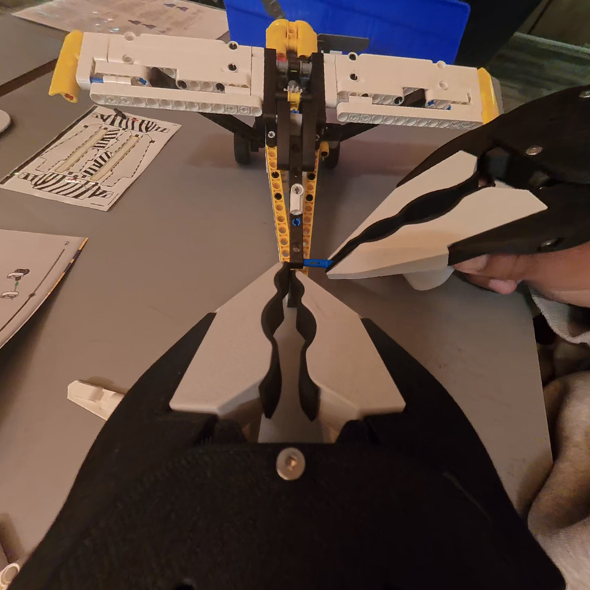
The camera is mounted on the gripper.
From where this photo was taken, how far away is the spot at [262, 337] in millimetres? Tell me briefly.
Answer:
86 mm, roughly.
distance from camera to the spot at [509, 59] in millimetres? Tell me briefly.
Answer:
About 2393 mm from the camera.
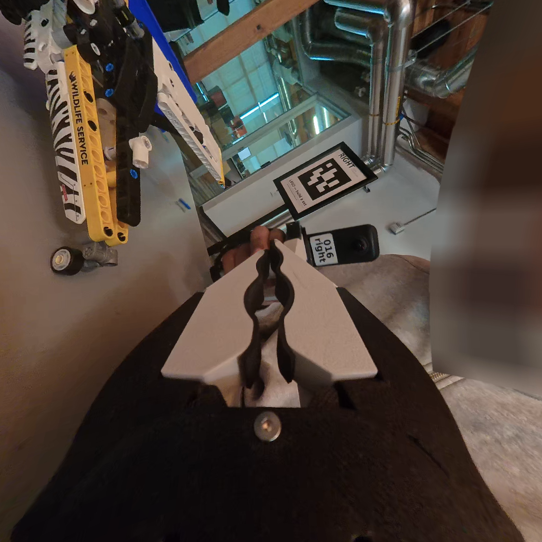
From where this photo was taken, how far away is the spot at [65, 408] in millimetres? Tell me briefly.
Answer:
93 mm, roughly.
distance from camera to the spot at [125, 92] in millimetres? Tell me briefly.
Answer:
About 120 mm from the camera.
